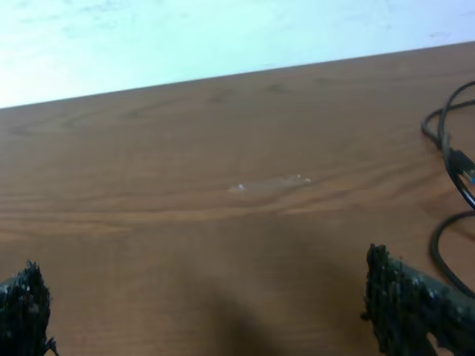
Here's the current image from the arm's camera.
Tell me whether the small plug is left or right of the end effector.
Answer: right
Could you estimate how far the small plug is from the camera in centimeters?
Answer: 31.0 centimeters
